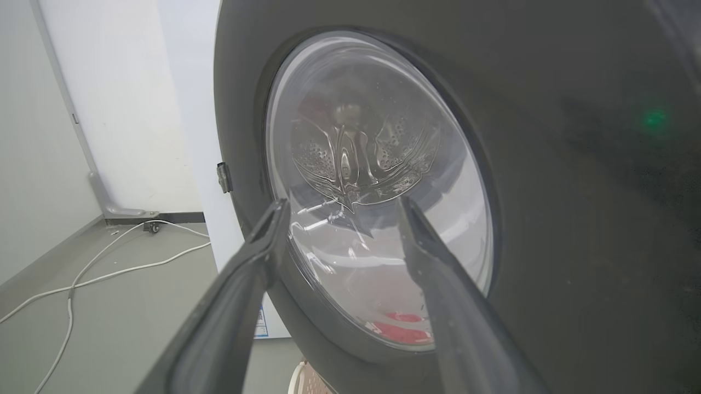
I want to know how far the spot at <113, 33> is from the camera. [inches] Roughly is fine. 33 in
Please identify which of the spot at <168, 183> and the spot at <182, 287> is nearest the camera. the spot at <182, 287>
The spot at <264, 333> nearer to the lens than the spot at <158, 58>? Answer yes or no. yes
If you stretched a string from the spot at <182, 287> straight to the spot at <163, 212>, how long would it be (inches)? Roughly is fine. 18 in
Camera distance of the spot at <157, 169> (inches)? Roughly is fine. 41 in
